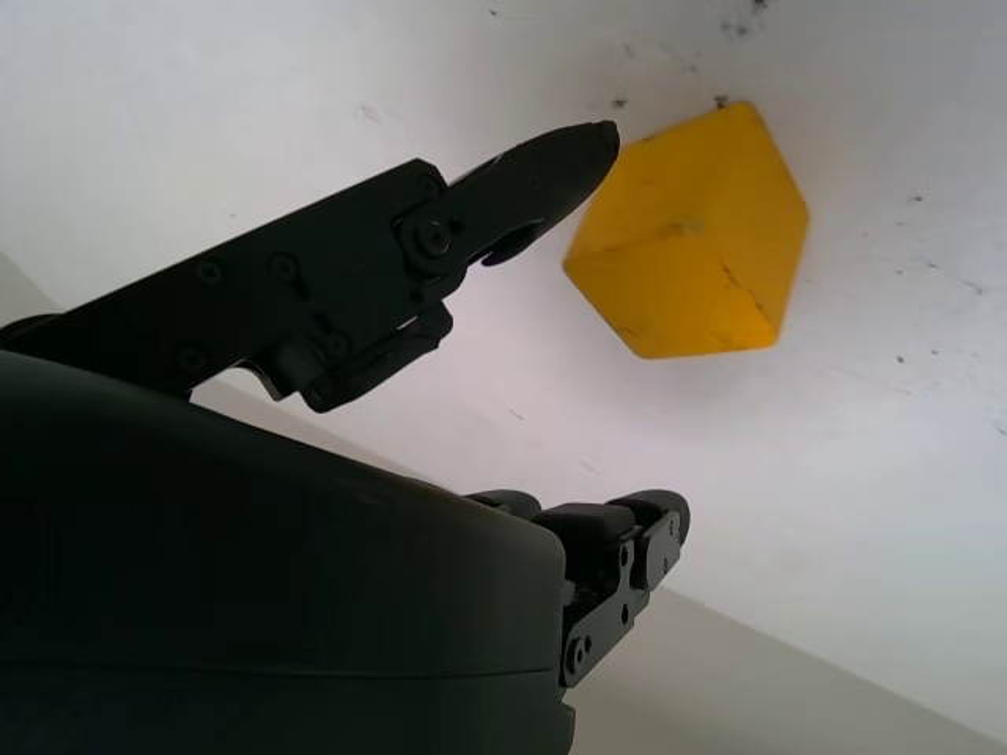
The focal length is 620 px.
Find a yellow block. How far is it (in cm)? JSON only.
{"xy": [683, 255], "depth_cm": 15.4}
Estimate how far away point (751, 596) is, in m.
0.496
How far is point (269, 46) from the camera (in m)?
0.237
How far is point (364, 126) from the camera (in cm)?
25.0
